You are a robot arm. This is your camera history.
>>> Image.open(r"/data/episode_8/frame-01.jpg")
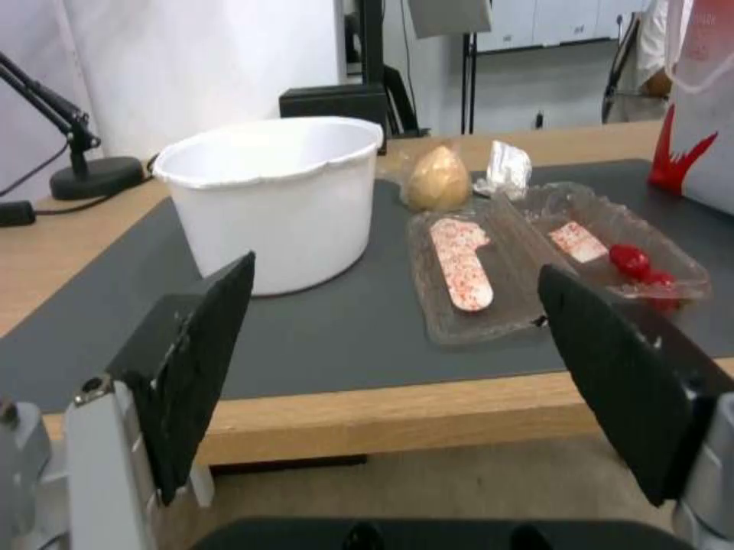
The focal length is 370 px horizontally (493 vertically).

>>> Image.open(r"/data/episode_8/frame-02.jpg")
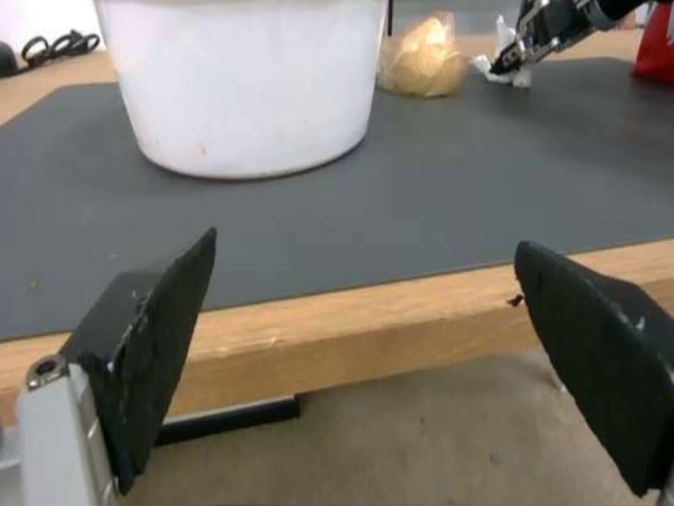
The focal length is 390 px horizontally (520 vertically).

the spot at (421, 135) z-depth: 0.326 metres.
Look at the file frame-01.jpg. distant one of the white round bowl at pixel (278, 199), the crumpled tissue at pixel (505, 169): The crumpled tissue.
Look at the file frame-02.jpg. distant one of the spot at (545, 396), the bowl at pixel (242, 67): The spot at (545, 396).
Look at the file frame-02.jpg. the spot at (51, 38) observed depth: 0.649 metres.
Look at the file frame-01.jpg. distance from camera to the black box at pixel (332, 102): 0.678 metres.
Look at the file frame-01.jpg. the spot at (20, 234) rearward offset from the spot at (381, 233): 0.073 metres.
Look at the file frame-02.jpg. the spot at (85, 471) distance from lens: 0.063 metres.
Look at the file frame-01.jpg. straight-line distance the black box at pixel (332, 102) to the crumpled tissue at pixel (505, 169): 0.340 metres.
